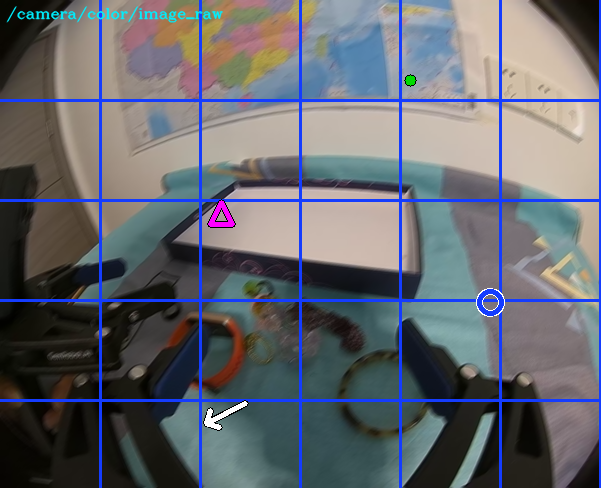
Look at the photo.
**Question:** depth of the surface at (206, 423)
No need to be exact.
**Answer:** About 119 millimeters.

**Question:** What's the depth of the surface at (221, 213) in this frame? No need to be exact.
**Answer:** About 350 millimeters.

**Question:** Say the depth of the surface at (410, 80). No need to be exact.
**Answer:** About 256 millimeters.

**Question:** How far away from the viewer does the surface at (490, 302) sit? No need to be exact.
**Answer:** About 159 millimeters.

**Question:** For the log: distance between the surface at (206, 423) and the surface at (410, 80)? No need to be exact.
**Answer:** About 489 millimeters.

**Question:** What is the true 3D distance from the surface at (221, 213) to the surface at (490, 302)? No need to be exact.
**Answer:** About 376 millimeters.

